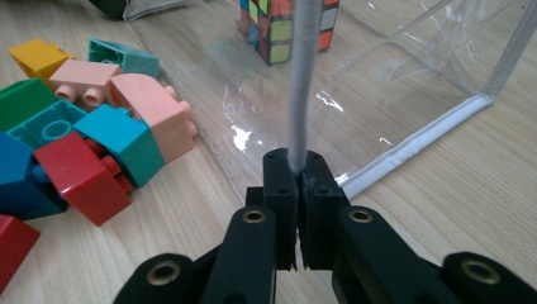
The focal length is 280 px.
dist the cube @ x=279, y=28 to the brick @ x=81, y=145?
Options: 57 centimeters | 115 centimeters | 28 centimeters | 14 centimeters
14 centimeters

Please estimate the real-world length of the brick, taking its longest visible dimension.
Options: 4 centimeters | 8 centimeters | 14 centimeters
4 centimeters

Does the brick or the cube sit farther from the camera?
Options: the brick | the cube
the cube

